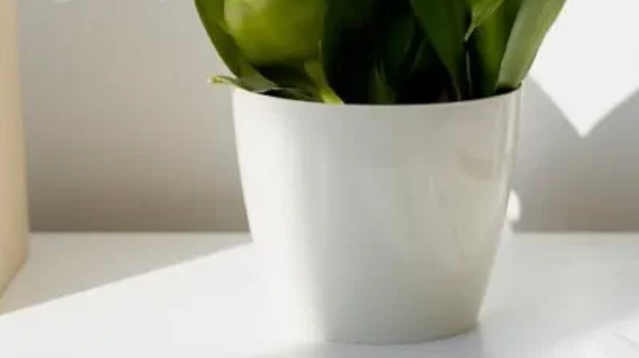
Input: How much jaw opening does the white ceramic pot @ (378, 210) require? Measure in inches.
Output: 4.3 in
